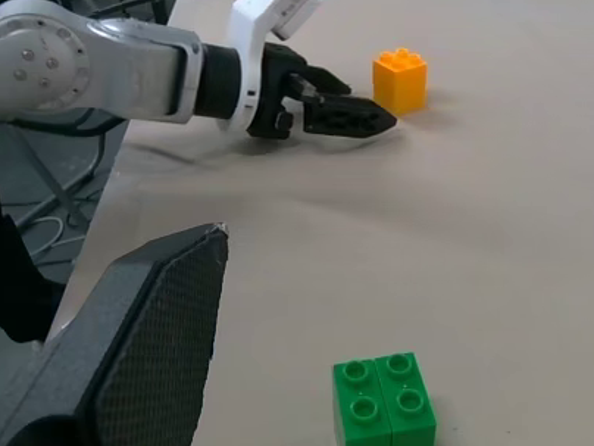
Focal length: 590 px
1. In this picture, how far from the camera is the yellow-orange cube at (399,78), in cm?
44.1
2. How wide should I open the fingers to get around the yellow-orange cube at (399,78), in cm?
4.2
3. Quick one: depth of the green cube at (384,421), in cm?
18.9
